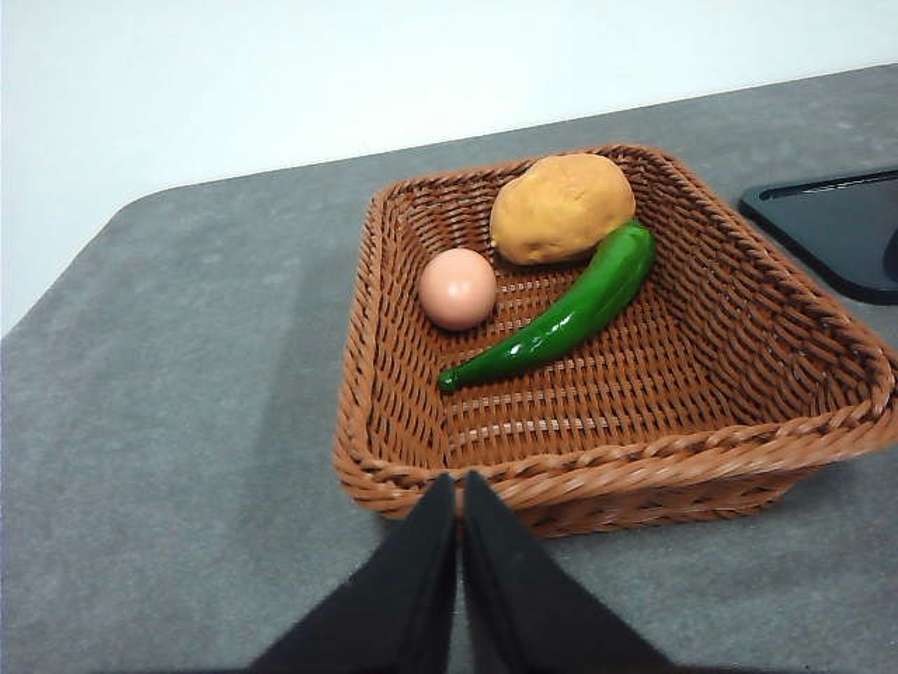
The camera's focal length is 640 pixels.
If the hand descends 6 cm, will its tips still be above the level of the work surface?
Yes.
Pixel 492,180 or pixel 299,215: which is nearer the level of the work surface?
pixel 299,215
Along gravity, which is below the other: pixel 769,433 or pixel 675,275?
pixel 675,275
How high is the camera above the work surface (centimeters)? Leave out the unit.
20.8
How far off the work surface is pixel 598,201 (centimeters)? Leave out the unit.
5.7
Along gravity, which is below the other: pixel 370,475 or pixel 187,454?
pixel 187,454
